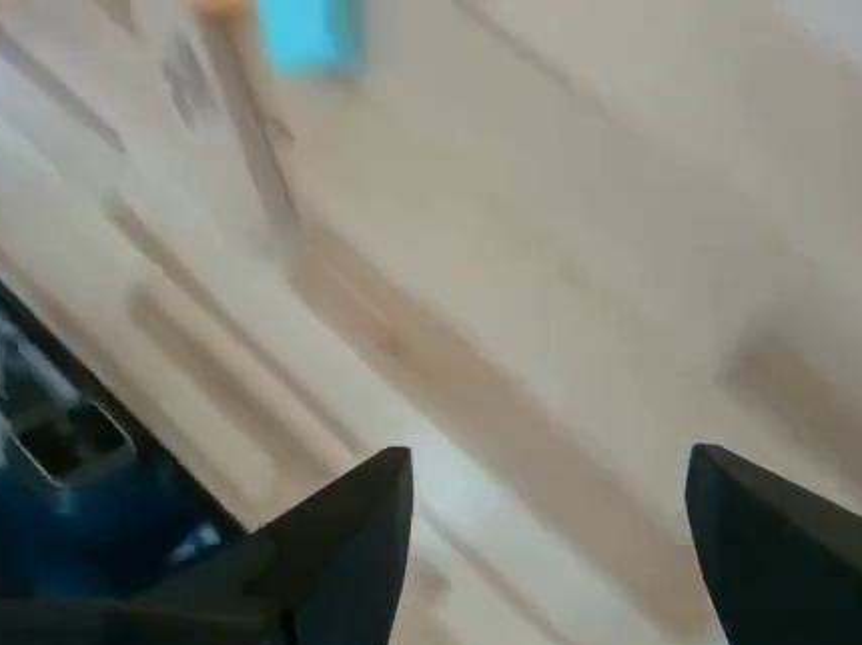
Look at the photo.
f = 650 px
Along the approach direction, how far is the teal block past the fingertips? (Unit: millimetres)
141
Which way to the teal block from the tool tip, left or right?
left
up or down, tool frame, gripper line to the teal block, how far
(Unit: millimetres)
up 84
